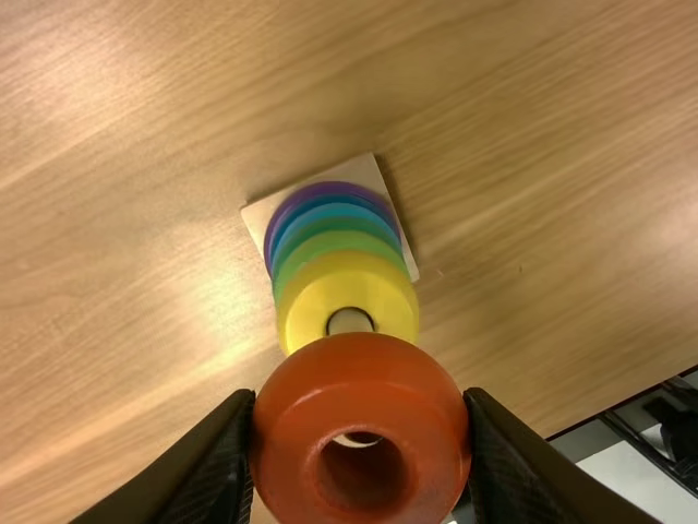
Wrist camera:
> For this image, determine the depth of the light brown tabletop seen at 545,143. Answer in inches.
10.6 in.
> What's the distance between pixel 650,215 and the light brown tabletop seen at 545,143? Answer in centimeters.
9.4 cm.
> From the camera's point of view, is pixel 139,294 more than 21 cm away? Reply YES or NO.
YES.
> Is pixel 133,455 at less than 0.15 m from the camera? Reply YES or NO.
NO.
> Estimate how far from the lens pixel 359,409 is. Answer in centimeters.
7.6 cm.
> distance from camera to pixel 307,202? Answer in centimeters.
21.6 cm.
